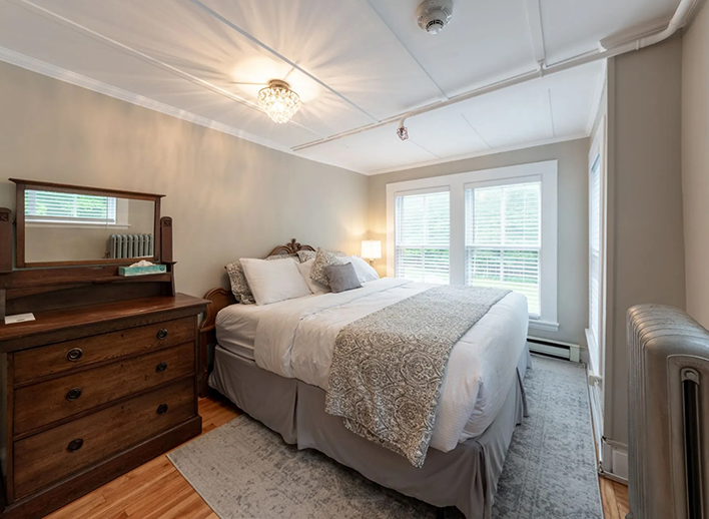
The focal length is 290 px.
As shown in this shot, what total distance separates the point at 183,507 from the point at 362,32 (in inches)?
108

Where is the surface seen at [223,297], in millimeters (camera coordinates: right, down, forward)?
(-1291, 371, 2857)

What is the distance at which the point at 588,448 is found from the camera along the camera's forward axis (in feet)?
6.34

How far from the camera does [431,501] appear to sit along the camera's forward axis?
141cm

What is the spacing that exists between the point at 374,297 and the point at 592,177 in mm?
2506

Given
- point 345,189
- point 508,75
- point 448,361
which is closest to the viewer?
point 448,361

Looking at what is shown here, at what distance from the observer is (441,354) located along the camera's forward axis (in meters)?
1.41

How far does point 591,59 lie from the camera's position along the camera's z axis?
1795mm

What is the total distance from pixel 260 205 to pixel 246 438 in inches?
88.3

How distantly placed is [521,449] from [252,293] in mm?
2376

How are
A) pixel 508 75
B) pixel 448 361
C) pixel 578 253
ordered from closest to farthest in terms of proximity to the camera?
1. pixel 448 361
2. pixel 508 75
3. pixel 578 253

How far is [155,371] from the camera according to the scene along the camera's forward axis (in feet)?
6.30

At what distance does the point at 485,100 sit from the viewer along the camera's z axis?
241cm

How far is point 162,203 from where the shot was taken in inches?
97.6

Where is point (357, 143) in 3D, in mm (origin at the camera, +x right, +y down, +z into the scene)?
(30, -1383, 3459)

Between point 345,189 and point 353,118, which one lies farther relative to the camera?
point 345,189

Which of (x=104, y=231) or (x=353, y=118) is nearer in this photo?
(x=104, y=231)

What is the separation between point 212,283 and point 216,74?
1788 millimetres

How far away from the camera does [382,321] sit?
187cm

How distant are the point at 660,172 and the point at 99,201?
357 centimetres

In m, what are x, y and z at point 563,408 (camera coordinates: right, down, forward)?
(1.71, 1.22, 2.37)

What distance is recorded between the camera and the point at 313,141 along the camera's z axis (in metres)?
3.35

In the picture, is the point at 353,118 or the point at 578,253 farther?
the point at 578,253
